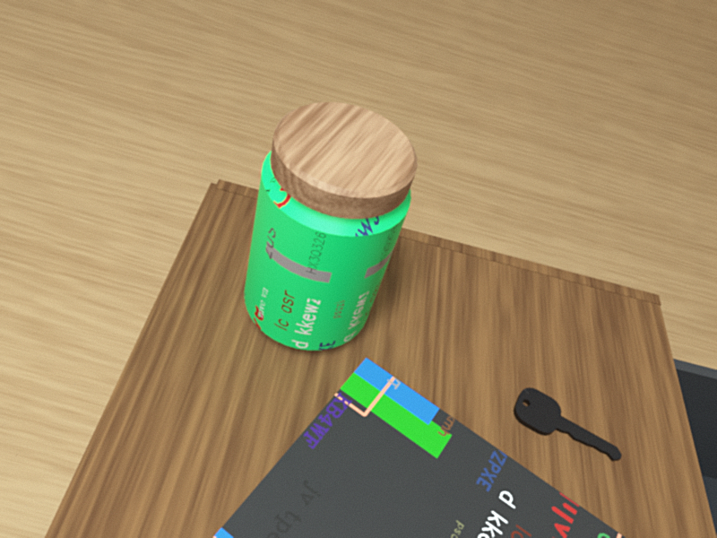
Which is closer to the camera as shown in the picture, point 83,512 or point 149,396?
point 83,512

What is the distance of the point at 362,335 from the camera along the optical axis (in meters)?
0.329

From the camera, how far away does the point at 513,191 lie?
964mm

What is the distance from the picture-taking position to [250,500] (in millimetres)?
245

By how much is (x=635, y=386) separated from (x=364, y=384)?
0.157 metres

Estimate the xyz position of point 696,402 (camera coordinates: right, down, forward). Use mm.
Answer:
(227, 89, 436)

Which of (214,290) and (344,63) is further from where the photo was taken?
(344,63)

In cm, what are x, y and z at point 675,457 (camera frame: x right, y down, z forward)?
(15.7, 9.4, 32.2)

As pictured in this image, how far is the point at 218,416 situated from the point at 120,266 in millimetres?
480

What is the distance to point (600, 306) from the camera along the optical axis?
382mm

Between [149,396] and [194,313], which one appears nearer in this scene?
[149,396]

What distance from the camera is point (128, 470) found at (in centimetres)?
25.9

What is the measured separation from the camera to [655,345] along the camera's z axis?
0.371 metres

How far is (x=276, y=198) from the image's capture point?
25.5 centimetres

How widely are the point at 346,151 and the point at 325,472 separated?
0.419 feet

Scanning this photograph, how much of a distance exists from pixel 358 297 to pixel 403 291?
0.072 metres

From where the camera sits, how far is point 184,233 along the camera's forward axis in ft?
2.513

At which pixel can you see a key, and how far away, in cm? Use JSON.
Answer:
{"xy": [551, 420], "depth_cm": 31.6}
